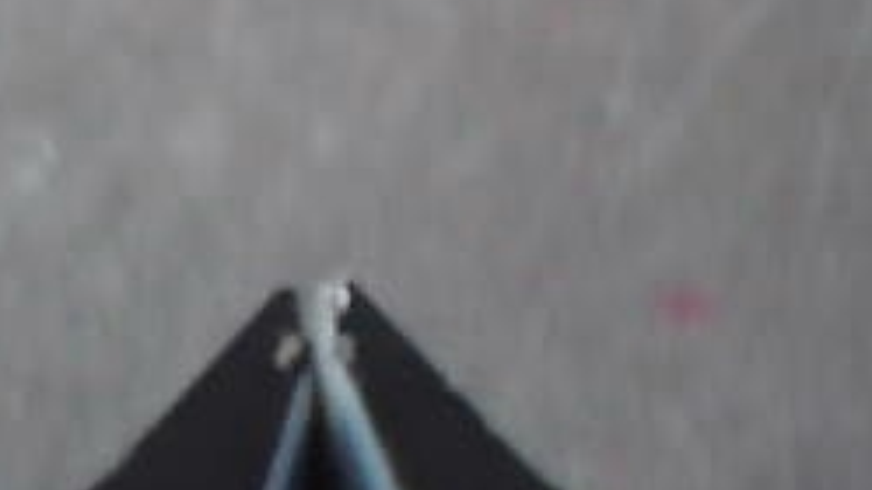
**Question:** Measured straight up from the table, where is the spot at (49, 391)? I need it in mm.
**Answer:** 0 millimetres

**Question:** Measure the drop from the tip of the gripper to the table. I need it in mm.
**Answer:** 125 millimetres

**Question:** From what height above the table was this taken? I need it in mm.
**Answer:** 217 millimetres

